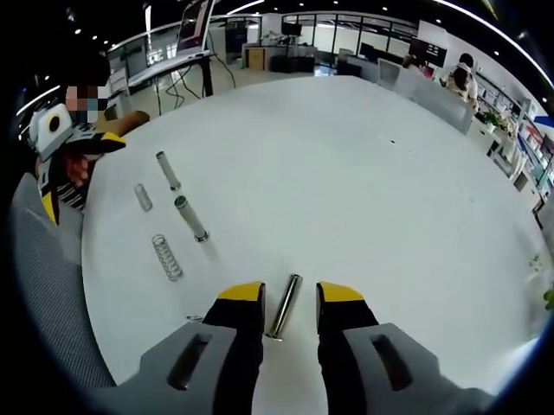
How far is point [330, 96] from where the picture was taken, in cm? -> 48.1 cm
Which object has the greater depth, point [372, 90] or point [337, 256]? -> Point [372, 90]
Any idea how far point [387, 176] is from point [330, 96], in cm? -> 37.4 cm
